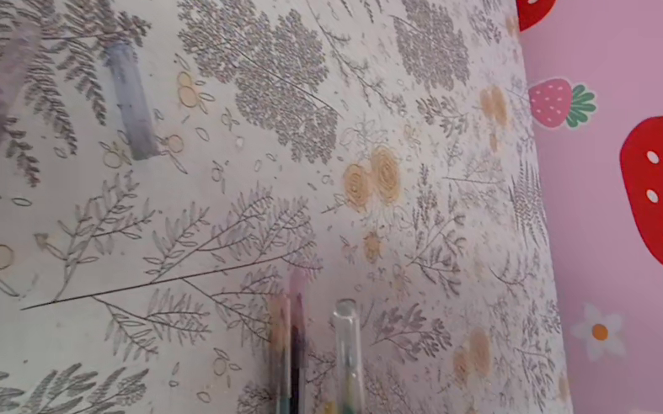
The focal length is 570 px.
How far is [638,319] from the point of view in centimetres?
67.1

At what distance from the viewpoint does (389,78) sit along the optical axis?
0.414 meters

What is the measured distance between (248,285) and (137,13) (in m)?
0.127

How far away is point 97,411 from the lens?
205 mm

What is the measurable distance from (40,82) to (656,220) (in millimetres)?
672

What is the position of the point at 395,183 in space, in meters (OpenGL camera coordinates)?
(0.044, 0.017, -0.398)

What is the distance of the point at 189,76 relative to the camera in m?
0.258

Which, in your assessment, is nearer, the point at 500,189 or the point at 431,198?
the point at 431,198

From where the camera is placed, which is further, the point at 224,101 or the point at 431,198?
the point at 431,198

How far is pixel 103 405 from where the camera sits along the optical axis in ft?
0.678

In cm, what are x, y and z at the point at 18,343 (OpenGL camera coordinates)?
(-10.1, -4.0, -18.6)

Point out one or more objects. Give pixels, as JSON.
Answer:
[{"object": "clear cap", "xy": [345, 350]}]

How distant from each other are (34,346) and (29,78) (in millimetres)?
87

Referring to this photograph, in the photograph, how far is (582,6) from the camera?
733mm

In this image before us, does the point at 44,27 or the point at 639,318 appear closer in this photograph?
the point at 44,27

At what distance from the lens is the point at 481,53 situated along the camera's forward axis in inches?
22.90

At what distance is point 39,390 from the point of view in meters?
0.189

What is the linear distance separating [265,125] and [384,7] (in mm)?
181
